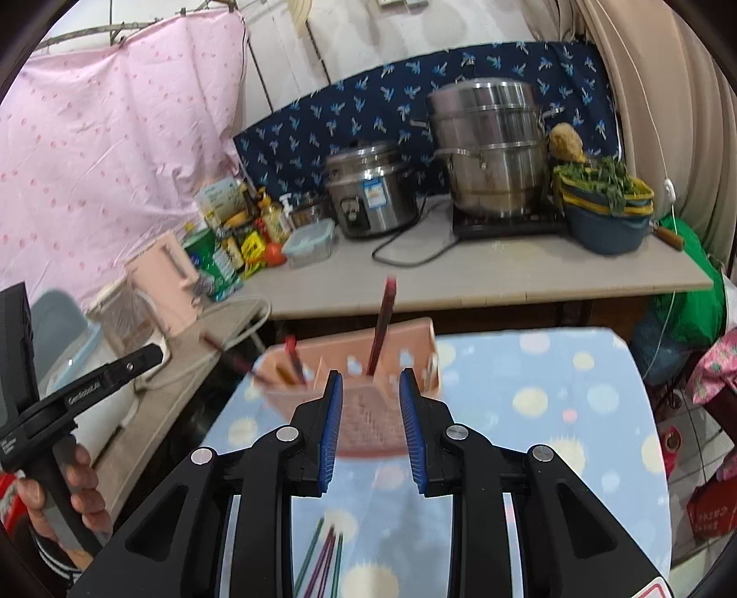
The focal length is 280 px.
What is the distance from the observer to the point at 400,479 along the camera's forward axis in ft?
0.92

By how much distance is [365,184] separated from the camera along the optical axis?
0.69 meters

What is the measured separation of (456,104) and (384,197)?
0.32 metres

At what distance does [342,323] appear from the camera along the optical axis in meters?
0.63

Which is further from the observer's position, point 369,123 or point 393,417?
point 369,123

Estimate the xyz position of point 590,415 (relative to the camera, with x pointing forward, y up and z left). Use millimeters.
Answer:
(250, -128, -265)

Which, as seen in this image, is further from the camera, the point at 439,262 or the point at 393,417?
the point at 439,262

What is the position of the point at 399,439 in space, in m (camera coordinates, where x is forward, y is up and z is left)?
(0.288, -0.142, -0.032)

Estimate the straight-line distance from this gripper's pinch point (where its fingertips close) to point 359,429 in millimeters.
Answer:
176

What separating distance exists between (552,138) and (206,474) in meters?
0.83

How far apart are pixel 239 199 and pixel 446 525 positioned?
4.021ft

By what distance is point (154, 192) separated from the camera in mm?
671

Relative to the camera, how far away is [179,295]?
61.7cm

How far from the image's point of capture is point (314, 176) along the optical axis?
40.51 inches

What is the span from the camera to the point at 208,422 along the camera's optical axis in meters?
0.58

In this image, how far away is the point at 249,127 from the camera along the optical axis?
0.91m

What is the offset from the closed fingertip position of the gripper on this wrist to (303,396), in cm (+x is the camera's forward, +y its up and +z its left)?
(12.1, -4.4, 6.3)

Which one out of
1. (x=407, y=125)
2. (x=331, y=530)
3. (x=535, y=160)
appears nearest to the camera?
(x=331, y=530)

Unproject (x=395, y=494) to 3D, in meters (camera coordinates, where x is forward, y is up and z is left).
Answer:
(0.265, -0.204, -0.028)

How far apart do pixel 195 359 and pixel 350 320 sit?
34.3 centimetres

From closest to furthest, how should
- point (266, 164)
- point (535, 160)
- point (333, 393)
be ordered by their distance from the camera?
point (333, 393)
point (535, 160)
point (266, 164)

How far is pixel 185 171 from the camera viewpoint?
2.604 ft

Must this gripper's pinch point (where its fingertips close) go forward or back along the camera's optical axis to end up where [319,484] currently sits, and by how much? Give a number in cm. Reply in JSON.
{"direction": "back", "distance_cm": 6.4}

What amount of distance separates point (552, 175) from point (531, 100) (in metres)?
0.20

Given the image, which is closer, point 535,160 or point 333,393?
point 333,393

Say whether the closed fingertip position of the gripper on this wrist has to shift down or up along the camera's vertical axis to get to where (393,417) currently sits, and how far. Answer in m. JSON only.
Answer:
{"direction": "down", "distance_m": 0.069}

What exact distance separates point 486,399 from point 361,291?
0.34m
